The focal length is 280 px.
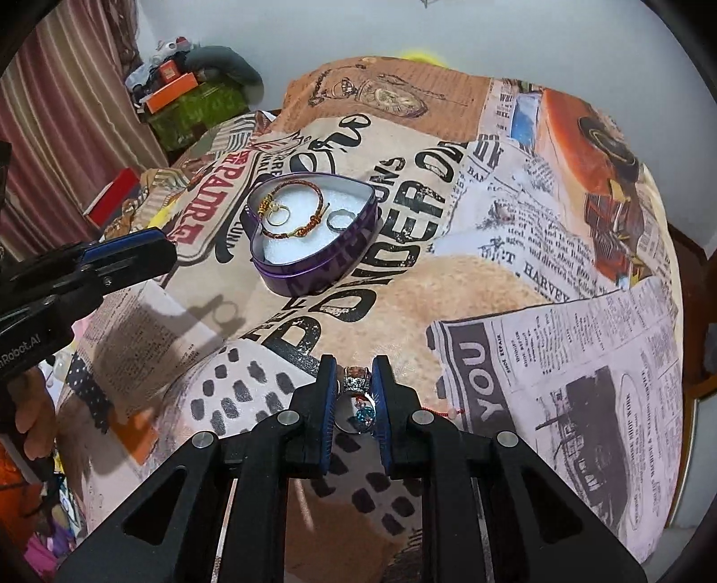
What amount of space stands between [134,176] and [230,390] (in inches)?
48.08

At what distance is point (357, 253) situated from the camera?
199 mm

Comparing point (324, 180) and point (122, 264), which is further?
point (324, 180)

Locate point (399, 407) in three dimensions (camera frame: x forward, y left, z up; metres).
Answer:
(0.085, -0.016, -0.036)

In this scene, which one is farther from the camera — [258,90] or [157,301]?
[258,90]

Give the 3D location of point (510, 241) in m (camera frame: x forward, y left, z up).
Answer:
(0.166, -0.112, 0.038)

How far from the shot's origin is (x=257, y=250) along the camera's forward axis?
180 mm

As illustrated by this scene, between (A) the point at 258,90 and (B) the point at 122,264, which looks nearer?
(B) the point at 122,264

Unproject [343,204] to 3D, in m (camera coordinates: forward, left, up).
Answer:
(0.203, 0.005, 0.070)

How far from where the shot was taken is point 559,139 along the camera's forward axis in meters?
0.33

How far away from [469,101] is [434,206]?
0.42 metres

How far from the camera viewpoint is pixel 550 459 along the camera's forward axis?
98mm

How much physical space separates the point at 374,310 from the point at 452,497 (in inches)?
4.11

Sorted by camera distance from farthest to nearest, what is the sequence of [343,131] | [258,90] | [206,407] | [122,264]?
[258,90] > [343,131] > [206,407] > [122,264]

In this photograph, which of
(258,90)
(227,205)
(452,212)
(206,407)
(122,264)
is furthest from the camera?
(258,90)

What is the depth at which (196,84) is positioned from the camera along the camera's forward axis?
0.93 meters

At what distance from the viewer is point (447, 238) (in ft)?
0.62

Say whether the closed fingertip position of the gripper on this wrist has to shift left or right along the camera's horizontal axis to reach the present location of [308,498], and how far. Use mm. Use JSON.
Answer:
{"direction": "left", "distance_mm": 18}

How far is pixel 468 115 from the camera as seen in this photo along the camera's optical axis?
401 mm

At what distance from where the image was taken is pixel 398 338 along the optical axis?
13.2cm

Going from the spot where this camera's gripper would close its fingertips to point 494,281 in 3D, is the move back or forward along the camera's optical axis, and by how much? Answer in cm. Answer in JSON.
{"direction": "forward", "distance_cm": 2.1}

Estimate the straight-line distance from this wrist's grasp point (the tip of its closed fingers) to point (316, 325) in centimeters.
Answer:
3.1

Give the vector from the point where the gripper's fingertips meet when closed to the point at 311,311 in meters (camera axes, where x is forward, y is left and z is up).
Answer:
(0.028, 0.023, 0.028)

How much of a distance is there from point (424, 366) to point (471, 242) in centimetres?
9.9

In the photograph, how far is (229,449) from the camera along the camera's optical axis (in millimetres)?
67

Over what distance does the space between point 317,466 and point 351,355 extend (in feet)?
0.23

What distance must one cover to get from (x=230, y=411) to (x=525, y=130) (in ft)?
1.94
